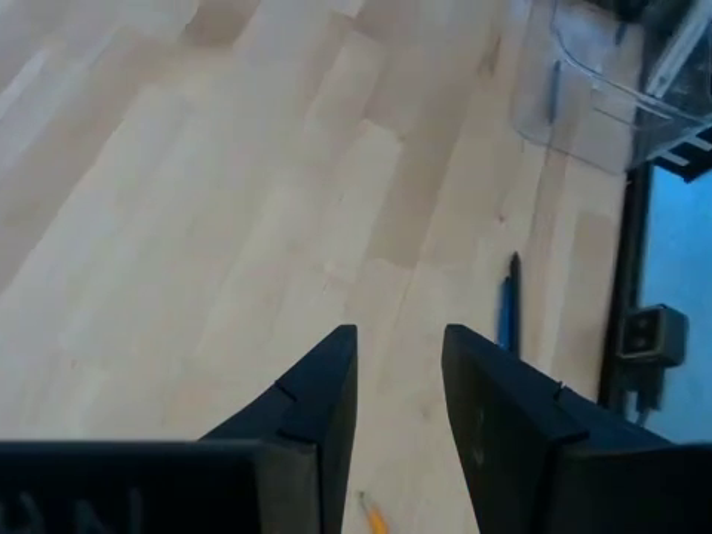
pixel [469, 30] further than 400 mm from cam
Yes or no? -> yes
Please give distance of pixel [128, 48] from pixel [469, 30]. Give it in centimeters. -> about 35.9 cm
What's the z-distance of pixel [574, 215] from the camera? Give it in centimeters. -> about 48.2 cm
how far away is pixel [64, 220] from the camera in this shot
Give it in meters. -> about 0.374 m
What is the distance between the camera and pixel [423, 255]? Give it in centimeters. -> about 43.0 cm
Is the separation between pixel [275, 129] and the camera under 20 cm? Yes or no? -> no
